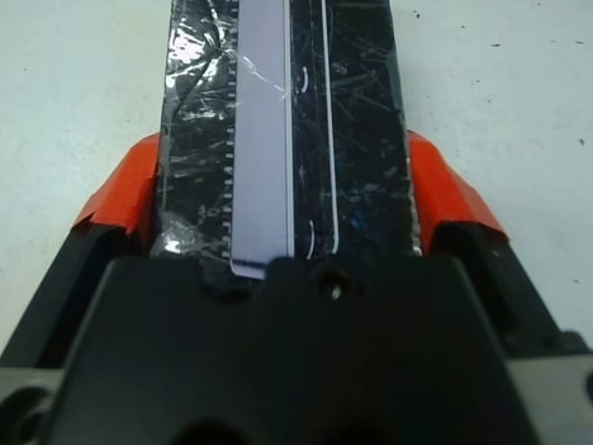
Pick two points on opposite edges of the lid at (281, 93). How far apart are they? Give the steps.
True size ≈ 6.3 cm
Endpoints: (165, 93), (399, 95)
Apparent size = sqrt((399 - 165)^2 + (95 - 93)^2) = 234 px
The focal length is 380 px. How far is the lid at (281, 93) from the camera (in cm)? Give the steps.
Distance = focal length * true size / apparent size = 380 * 6.3 / 234 = 10.2 cm
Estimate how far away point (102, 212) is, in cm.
8.4
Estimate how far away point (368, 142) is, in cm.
9.8
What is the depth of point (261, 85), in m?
0.10
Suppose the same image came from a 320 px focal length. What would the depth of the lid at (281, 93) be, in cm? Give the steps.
Distance = focal length * true size / apparent size = 320 * 6.3 / 234 = 8.6 cm
